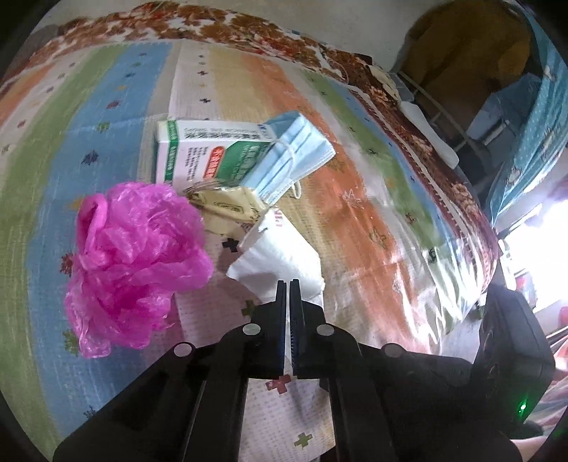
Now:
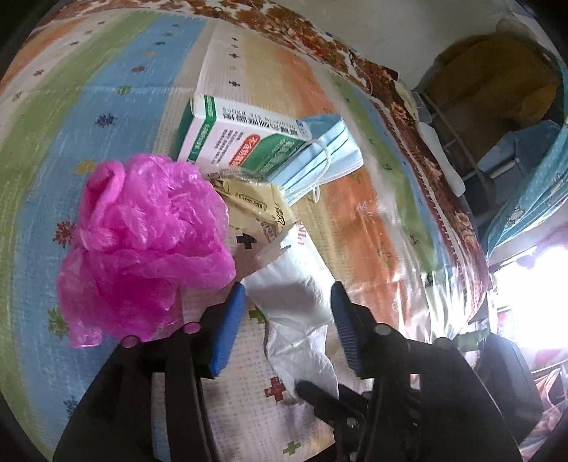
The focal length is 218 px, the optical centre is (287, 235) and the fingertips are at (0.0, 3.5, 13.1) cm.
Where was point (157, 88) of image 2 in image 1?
[133, 119]
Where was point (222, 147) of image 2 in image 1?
[192, 164]
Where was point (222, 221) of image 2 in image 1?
[199, 229]
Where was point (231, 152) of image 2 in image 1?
[202, 167]
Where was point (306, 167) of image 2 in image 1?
[274, 167]
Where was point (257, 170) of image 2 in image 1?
[232, 178]
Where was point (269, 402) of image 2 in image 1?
[273, 395]
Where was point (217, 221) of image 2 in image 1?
[194, 230]
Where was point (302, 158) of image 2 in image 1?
[268, 159]
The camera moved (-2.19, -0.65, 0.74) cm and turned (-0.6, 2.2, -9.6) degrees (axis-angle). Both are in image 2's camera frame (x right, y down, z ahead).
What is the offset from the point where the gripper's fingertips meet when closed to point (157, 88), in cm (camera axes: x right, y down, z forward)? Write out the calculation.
Same point in image 1: (133, 119)
Lens distortion: too large to triangulate
Depth by eye ~ 17.7 cm
Right of the camera ~ -15.1 cm
Down from the camera ~ -17.1 cm
From the fingertips = (right, down, depth) - fingertips = (-15.1, -17.1, 17.7) - (0.0, 3.5, 13.1) = (-15.1, -20.6, 4.6) cm
Between the fingers? no
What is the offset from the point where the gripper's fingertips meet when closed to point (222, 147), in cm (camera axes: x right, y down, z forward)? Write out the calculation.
Same point in image 1: (192, 164)
Lens distortion: too large to triangulate
Depth by eye ~ 13.3 cm
Right of the camera ~ -4.4 cm
Down from the camera ~ -5.9 cm
From the fingertips = (right, down, depth) - fingertips = (-4.4, -5.9, 13.3) - (0.0, 3.5, 13.1) = (-4.4, -9.4, 0.2) cm
Between the fingers? no
